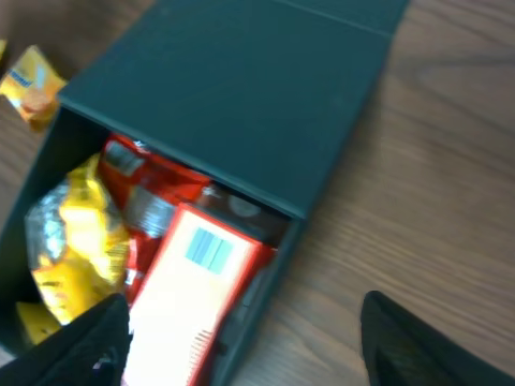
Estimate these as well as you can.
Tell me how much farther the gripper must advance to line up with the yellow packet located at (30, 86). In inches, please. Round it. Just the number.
11
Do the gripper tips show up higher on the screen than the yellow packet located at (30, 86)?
no
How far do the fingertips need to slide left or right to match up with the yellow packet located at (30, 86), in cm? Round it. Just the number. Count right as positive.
-20
